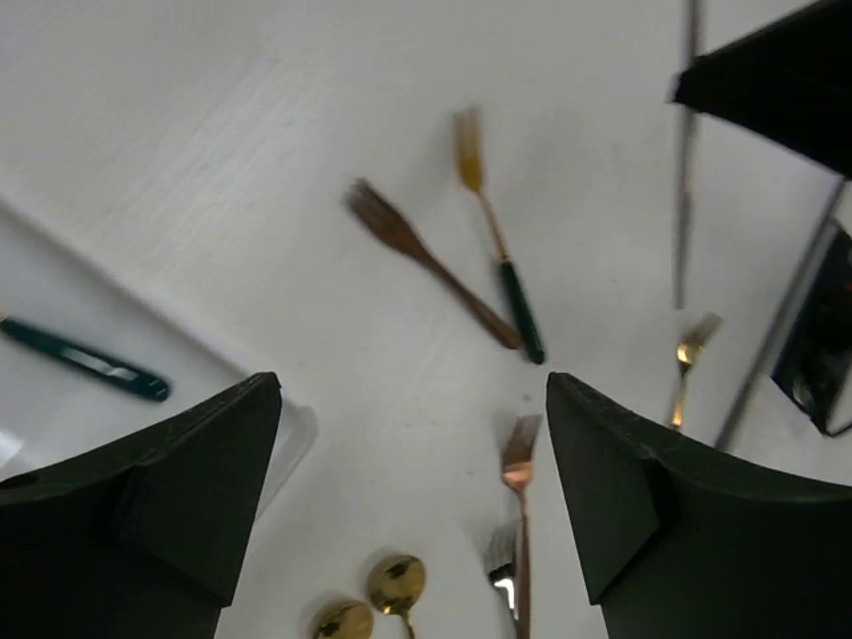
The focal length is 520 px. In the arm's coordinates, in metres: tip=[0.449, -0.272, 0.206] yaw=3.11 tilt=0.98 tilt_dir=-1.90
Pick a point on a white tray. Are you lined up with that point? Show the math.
White tray: pixel (60, 413)
Where the gripper would land if it went straight down: (297, 362)
Error right in the picture ≈ -0.121 m
Error up in the picture ≈ -0.024 m
Picture right, in the arm's axes = (cos(yaw), sin(yaw)) = (cos(3.11), sin(3.11)) = (-1.000, 0.032)
Picture up, in the arm's axes = (-sin(yaw), cos(yaw)) = (-0.032, -1.000)
Move = error right * picture right + error up * picture up = -0.121 * (-1.000, 0.032) + (-0.024) * (-0.032, -1.000) = (0.122, 0.020) m
New position = tip + move = (0.449, -0.272) + (0.122, 0.020) = (0.571, -0.252) m
Distance to move = sqrt(0.122^2 + 0.020^2) = 0.124 m
Lined up (within 0.02 m)? 0.124 >= 0.02, so no
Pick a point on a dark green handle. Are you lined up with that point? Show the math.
Dark green handle: pixel (525, 322)
Where the gripper would land if it went straight down: (297, 362)
Error right in the picture ≈ 0.164 m
Error up in the picture ≈ 0.025 m
Picture right, in the arm's axes = (cos(yaw), sin(yaw)) = (cos(3.11), sin(3.11)) = (-1.000, 0.032)
Picture up, in the arm's axes = (-sin(yaw), cos(yaw)) = (-0.032, -1.000)
Move = error right * picture right + error up * picture up = 0.164 * (-1.000, 0.032) + 0.025 * (-0.032, -1.000) = (-0.165, -0.020) m
New position = tip + move = (0.449, -0.272) + (-0.165, -0.020) = (0.284, -0.292) m
Distance to move = sqrt((-0.165)^2 + (-0.020)^2) = 0.166 m
Lined up (within 0.02 m)? 0.166 >= 0.02, so no
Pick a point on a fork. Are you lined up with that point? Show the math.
Fork: pixel (368, 205)
Where the gripper would land if it went straight down: (297, 362)
Error right in the picture ≈ 0.045 m
Error up in the picture ≈ 0.099 m
Picture right, in the arm's axes = (cos(yaw), sin(yaw)) = (cos(3.11), sin(3.11)) = (-1.000, 0.032)
Picture up, in the arm's axes = (-sin(yaw), cos(yaw)) = (-0.032, -1.000)
Move = error right * picture right + error up * picture up = 0.045 * (-1.000, 0.032) + 0.099 * (-0.032, -1.000) = (-0.048, -0.098) m
New position = tip + move = (0.449, -0.272) + (-0.048, -0.098) = (0.401, -0.370) m
Distance to move = sqrt((-0.048)^2 + (-0.098)^2) = 0.109 m
Lined up (within 0.02 m)? 0.109 >= 0.02, so no
